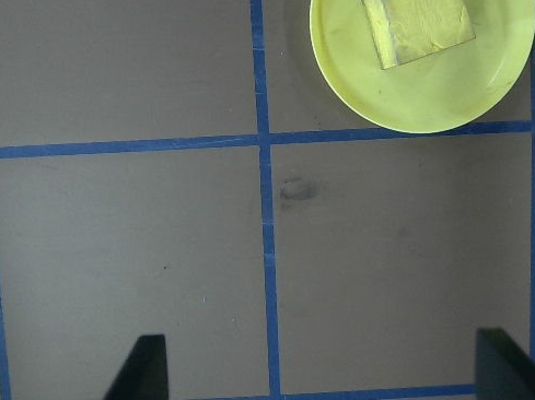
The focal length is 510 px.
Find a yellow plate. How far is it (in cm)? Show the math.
Location: (438, 92)
Edges: (310, 17), (534, 17)
Size in the image = 534 - 310 = 224 px
Actual size ≈ 18.6 cm
Distance from the camera = focal length · actual size / size in the image = 510 · 18.6 / 224 = 42.3 cm
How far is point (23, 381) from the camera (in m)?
0.457
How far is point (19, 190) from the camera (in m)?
0.439
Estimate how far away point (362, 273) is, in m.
0.452
